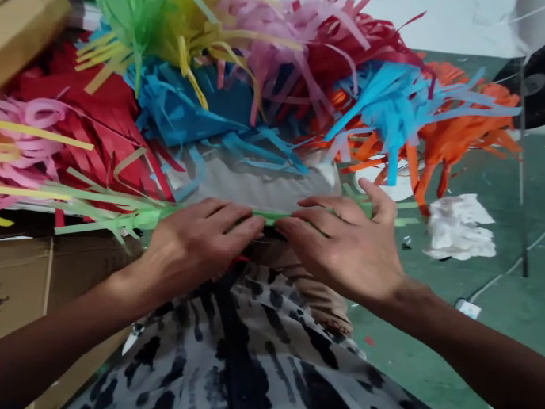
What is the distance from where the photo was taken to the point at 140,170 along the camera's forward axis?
0.884 ft

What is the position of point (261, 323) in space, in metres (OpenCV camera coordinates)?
(-0.018, 0.232, 0.373)

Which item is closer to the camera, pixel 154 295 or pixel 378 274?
pixel 154 295

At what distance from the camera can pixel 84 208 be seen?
0.246 m

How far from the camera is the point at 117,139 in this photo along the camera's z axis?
260 mm

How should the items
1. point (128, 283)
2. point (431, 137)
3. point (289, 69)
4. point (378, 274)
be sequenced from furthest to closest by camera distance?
point (431, 137) > point (289, 69) > point (378, 274) > point (128, 283)

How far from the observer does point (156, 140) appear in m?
0.281

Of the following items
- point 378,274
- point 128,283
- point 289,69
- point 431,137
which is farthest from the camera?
point 431,137

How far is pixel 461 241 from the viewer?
29.7 cm

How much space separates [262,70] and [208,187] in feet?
0.589

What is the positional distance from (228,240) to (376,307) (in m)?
0.153

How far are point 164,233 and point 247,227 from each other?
0.075 meters

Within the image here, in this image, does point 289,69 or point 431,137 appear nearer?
point 289,69

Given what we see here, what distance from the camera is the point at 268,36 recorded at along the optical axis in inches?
9.75

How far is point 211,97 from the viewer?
0.894ft

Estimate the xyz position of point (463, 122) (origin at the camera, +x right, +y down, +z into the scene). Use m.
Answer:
(0.194, -0.113, 0.301)

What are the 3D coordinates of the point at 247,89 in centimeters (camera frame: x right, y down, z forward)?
(-3.0, -17.3, 28.2)

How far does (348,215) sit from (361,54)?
215 millimetres

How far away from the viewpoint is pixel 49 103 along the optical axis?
21.7 centimetres

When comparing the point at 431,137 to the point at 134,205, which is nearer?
the point at 134,205

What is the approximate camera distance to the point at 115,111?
24.9cm

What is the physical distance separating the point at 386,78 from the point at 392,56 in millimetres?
24

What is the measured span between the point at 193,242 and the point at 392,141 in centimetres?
26.4
